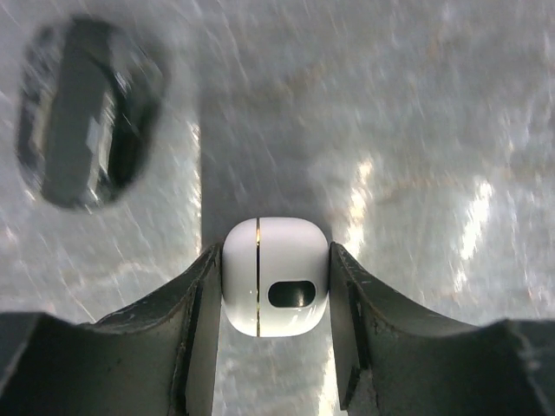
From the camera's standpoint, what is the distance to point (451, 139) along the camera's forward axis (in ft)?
0.462

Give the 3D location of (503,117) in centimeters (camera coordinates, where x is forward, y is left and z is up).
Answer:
(13.9, -9.1, 3.8)

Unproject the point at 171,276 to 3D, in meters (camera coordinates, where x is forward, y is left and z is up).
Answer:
(0.157, 0.051, -0.031)

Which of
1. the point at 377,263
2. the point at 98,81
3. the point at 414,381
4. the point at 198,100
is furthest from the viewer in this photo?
the point at 377,263

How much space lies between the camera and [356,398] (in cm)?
9.0

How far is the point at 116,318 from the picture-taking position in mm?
74

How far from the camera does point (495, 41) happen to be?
128mm

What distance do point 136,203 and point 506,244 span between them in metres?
0.171

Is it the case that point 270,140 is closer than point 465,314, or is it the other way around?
point 270,140

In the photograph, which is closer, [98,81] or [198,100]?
[98,81]

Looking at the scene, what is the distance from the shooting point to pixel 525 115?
139 mm

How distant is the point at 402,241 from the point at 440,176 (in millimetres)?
34

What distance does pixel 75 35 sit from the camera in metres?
0.101

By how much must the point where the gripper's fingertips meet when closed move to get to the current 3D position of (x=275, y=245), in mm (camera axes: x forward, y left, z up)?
(-16, 1, 4)

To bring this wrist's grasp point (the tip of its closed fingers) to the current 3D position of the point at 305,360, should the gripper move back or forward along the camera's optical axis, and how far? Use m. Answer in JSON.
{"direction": "forward", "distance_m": 0.031}

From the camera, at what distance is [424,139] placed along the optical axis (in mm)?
140

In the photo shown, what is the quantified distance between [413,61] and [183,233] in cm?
11.7

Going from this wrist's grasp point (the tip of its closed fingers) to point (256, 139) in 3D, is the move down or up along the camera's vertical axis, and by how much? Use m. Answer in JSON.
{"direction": "up", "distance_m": 0.047}

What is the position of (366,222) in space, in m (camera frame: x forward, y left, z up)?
(0.152, -0.038, -0.006)

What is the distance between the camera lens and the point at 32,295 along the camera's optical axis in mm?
156

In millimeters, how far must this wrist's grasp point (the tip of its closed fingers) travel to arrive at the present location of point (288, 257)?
16

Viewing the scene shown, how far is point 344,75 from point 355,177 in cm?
4.1

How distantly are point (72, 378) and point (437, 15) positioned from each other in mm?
149

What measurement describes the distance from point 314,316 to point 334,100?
88mm

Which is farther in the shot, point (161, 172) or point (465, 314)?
point (465, 314)

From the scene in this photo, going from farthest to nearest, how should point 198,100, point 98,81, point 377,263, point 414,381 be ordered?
point 377,263, point 198,100, point 98,81, point 414,381

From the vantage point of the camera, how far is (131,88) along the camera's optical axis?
0.106 meters
